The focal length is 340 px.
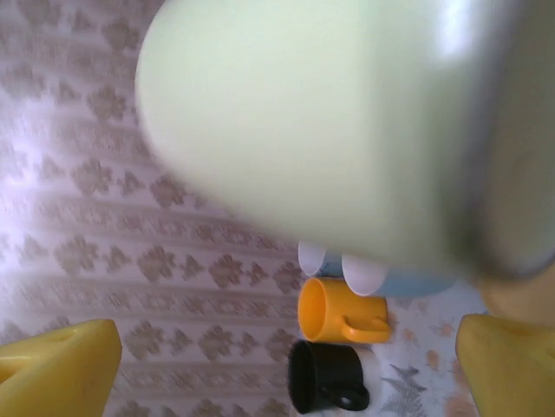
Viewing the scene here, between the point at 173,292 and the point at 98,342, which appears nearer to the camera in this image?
the point at 98,342

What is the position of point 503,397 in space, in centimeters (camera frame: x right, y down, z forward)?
(5.0, 4.2, 7.5)

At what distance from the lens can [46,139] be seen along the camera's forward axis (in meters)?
0.59

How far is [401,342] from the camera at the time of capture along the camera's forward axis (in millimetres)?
415

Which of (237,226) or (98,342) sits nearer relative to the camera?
(98,342)

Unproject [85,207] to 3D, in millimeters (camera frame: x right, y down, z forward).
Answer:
(-351, -3, 604)

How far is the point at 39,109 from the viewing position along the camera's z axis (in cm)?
59.1

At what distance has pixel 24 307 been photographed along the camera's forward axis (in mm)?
560

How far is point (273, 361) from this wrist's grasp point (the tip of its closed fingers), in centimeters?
67.0

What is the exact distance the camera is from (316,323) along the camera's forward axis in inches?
18.13

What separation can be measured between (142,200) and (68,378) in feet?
1.99

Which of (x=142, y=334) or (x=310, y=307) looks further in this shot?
(x=142, y=334)

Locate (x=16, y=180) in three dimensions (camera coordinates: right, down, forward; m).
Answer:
(-0.450, -0.049, 0.570)

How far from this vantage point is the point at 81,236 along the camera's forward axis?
59.9cm

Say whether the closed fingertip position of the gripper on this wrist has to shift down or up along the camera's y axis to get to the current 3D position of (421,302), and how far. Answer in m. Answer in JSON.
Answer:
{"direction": "down", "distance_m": 0.076}

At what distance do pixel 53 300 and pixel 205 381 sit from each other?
312 mm

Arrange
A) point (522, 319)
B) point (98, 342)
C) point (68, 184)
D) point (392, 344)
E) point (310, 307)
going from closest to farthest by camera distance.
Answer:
point (98, 342) < point (522, 319) < point (392, 344) < point (310, 307) < point (68, 184)

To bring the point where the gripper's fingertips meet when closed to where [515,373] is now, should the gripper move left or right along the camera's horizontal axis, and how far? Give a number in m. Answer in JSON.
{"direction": "right", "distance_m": 0.048}

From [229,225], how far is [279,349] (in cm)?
28.1

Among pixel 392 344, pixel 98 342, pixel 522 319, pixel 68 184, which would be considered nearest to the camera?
pixel 98 342

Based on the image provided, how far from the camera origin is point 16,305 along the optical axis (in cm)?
55.6

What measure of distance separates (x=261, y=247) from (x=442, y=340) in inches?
16.40

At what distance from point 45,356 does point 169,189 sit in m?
0.61

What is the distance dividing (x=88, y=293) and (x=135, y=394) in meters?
0.20

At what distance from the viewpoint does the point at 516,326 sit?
82mm

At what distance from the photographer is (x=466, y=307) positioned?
339mm

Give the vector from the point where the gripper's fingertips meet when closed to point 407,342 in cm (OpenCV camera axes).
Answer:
(15.1, 12.7, 31.2)
